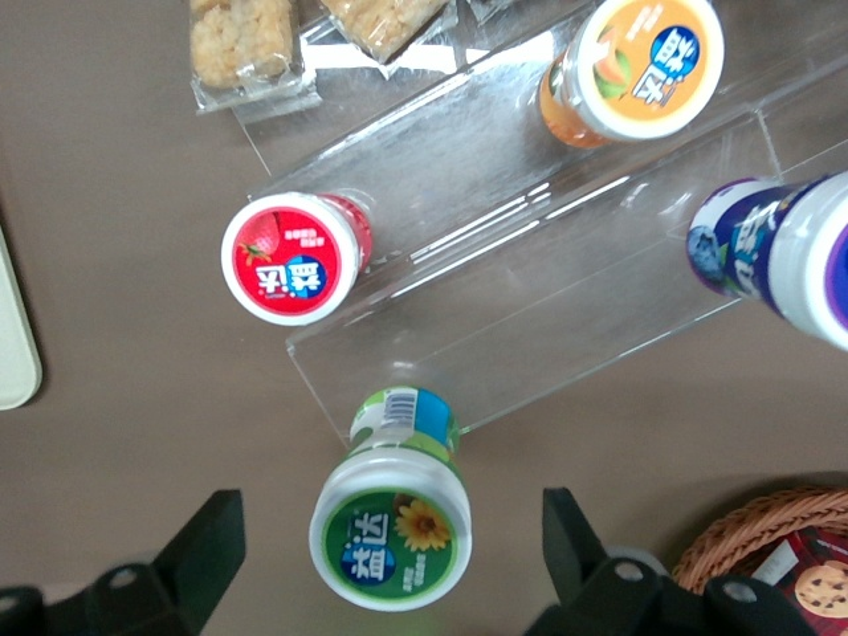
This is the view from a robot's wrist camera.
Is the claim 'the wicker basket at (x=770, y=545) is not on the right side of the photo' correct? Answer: No.
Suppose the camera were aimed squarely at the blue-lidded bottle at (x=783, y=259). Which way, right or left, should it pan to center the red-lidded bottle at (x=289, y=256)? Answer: Left.
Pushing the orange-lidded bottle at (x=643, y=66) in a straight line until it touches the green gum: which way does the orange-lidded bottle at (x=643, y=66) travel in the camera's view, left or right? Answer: Left.
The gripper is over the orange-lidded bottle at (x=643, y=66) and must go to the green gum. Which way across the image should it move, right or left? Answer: Left.
